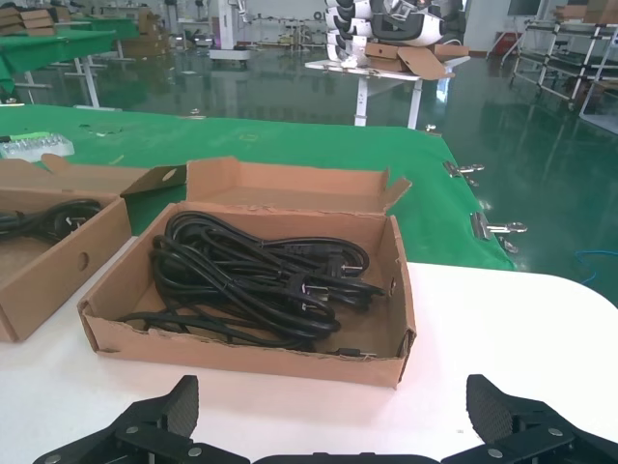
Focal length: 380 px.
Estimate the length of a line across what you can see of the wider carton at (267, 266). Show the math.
True size ≈ 24.9 cm
Edge pixels: (125, 252), (409, 281)
Size in the image = √((409 − 125)² + (281 − 252)²) = 285 px
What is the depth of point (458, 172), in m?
0.67
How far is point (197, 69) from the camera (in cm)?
471.7
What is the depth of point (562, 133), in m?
3.08
